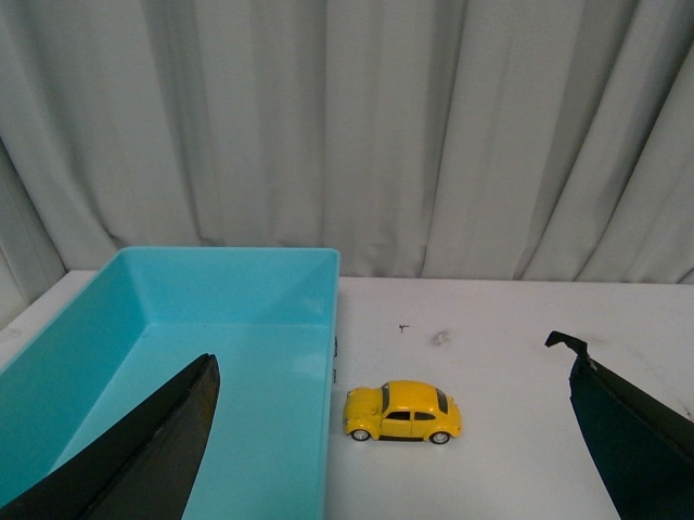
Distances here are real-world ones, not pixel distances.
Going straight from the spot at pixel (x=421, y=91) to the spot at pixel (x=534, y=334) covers 307 mm.
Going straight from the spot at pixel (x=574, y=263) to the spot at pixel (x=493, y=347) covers 201 mm.
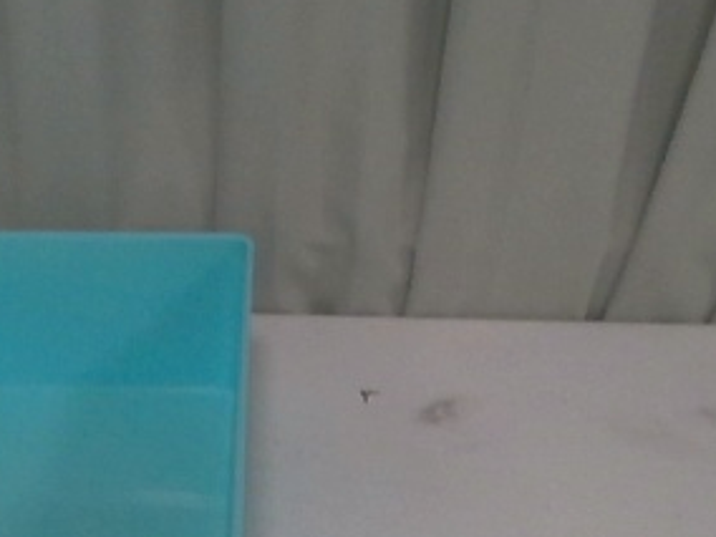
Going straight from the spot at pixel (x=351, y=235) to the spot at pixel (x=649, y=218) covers 189 mm.
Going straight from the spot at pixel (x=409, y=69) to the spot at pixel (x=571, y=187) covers 126 mm.
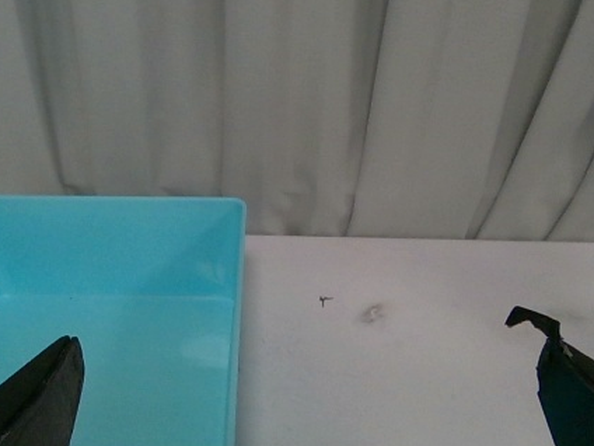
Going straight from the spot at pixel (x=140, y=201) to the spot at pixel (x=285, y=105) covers 157 mm.
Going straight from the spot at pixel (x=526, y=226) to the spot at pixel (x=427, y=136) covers 175 mm.
